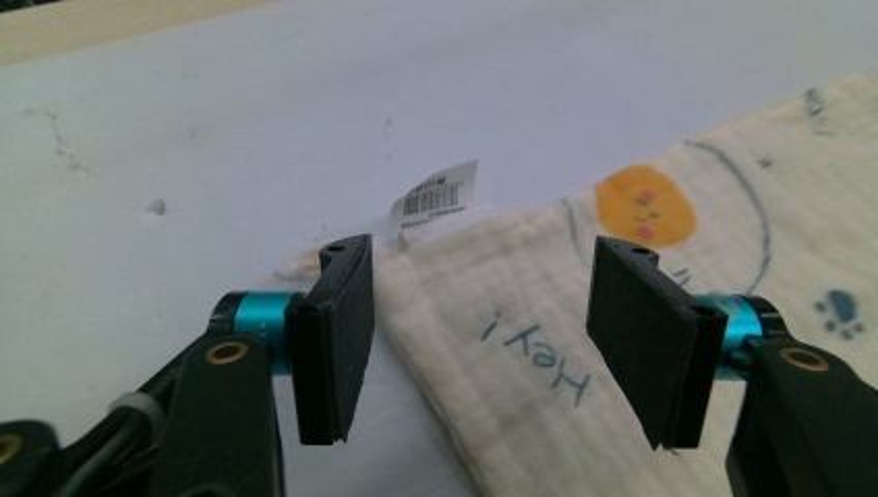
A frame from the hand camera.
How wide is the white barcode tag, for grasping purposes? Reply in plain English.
Around 1.3 centimeters, I'd say.
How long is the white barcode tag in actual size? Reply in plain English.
Estimated 3.1 centimeters.
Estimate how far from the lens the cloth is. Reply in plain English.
About 16.1 centimeters.
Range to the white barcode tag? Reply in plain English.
Looks like 15.1 centimeters.
